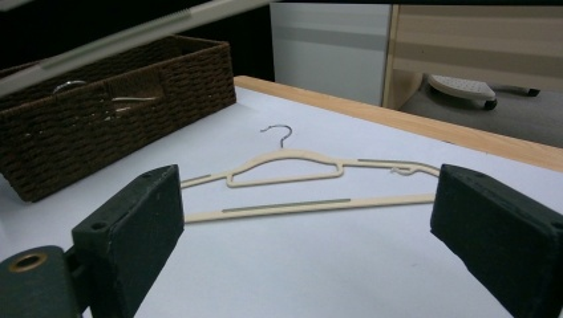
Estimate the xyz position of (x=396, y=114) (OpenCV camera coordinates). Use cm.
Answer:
(21.2, -8.1, 53.1)

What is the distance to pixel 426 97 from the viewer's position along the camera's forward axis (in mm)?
1864

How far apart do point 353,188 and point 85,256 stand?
31.9 cm

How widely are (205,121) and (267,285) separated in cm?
36.1

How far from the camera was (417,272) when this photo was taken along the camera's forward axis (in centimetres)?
25.6

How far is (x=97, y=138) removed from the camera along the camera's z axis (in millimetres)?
416

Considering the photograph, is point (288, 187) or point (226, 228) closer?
point (226, 228)

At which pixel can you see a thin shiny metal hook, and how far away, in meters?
(290, 131), 0.478 meters

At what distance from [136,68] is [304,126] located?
444 mm

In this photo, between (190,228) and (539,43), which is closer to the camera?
(190,228)

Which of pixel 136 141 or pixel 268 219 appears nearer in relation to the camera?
pixel 268 219

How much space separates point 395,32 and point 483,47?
14.97 inches

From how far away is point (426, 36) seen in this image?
1.302 meters

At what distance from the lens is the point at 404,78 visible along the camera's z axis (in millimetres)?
1673

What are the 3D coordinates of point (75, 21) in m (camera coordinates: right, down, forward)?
(-0.715, -0.476, 0.993)

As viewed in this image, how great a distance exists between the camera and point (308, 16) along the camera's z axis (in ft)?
5.238

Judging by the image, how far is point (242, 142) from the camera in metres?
0.466

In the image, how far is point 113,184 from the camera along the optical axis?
1.320ft
